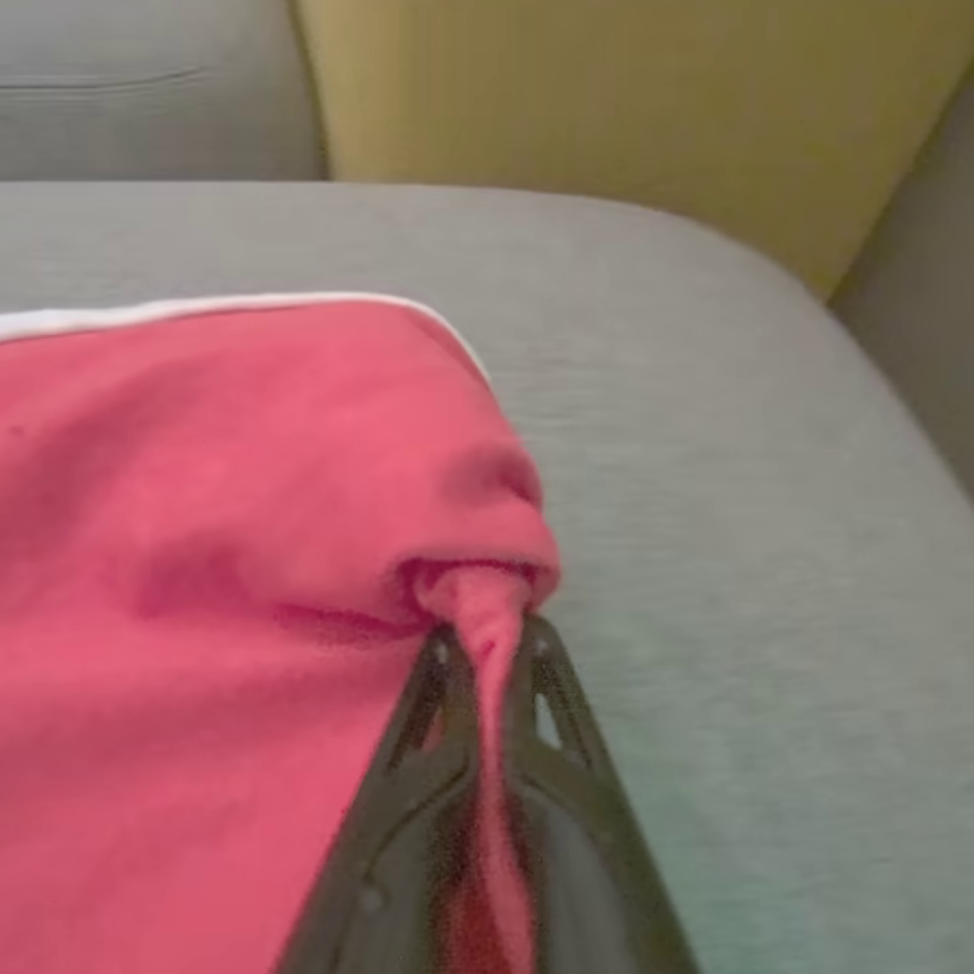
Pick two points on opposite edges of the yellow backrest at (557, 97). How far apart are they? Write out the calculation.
Physical size ≈ 31.2 cm
Opposite edges: (318, 97), (952, 97)
Apparent size = 952 − 318 = 634 px
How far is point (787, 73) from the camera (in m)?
0.367
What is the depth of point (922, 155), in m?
0.464
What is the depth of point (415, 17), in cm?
35.6
